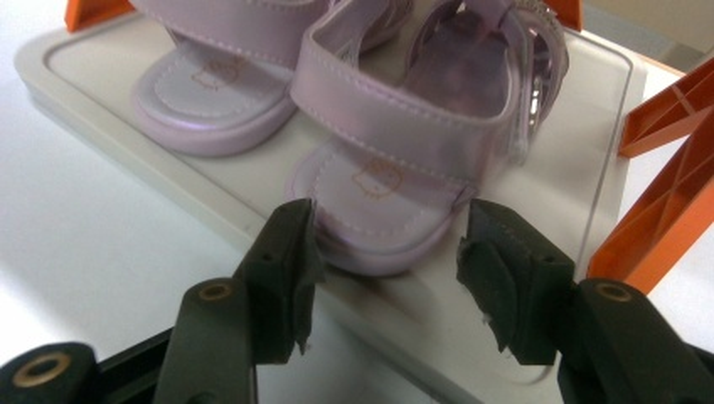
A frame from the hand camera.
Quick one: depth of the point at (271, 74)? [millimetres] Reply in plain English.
The z-distance from the camera to the point at (271, 74) is 143 mm.
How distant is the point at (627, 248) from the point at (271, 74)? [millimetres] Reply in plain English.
distance from the point at (271, 74) to the point at (627, 248) is roughly 138 mm
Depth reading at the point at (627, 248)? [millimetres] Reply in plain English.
From where the picture was taken, the point at (627, 248) is about 115 mm away.
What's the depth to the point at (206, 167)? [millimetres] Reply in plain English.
From the lens, the point at (206, 167) is about 132 mm away.
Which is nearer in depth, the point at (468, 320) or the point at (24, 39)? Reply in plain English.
Between the point at (468, 320) and the point at (24, 39), the one more in the foreground is the point at (468, 320).
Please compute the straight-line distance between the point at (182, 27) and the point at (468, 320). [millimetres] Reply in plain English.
The point at (182, 27) and the point at (468, 320) are 123 mm apart.
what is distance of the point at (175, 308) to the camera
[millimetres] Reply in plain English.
Relative to the camera, the point at (175, 308) sits at a depth of 112 mm.
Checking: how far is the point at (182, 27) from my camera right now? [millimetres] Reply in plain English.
The distance from the camera to the point at (182, 27) is 103 mm.
